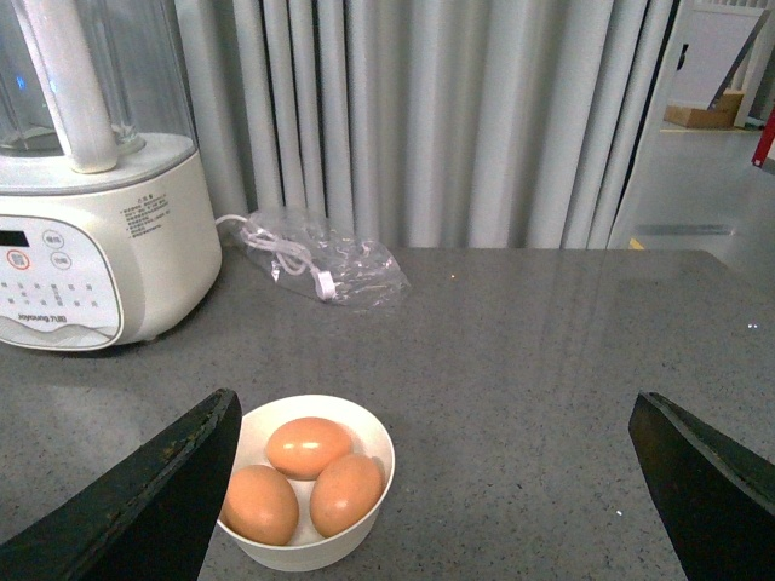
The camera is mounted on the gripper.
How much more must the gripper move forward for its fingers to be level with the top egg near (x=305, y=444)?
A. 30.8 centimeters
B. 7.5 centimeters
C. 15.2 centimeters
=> C. 15.2 centimeters
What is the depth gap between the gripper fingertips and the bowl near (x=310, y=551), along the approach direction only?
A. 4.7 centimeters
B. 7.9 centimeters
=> B. 7.9 centimeters
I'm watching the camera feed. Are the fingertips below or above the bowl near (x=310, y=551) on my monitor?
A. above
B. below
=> A. above
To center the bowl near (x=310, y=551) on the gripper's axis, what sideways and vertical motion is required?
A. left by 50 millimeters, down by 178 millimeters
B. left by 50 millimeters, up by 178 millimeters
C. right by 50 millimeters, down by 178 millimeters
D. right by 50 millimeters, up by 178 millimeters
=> A. left by 50 millimeters, down by 178 millimeters
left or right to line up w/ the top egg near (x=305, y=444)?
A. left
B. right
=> A. left
